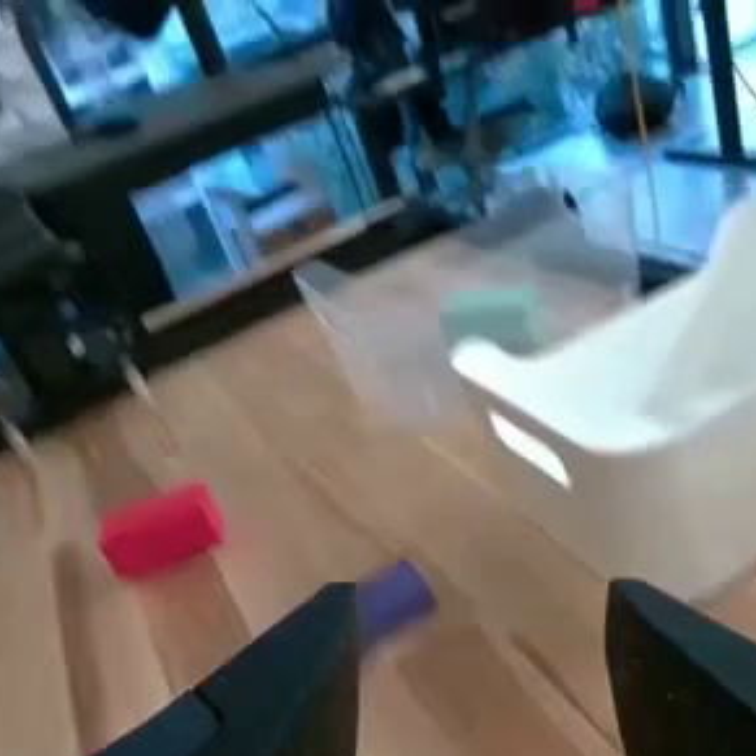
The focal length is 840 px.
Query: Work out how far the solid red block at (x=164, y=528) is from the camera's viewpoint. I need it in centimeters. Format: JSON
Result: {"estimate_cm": 45.4}
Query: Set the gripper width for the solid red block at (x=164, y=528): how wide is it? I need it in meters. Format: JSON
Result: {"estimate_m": 0.037}
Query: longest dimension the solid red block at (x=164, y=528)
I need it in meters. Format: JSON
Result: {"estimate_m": 0.065}
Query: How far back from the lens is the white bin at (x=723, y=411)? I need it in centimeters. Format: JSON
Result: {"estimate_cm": 27.7}
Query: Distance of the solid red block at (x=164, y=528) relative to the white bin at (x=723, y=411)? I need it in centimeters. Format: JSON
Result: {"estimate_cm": 29.9}
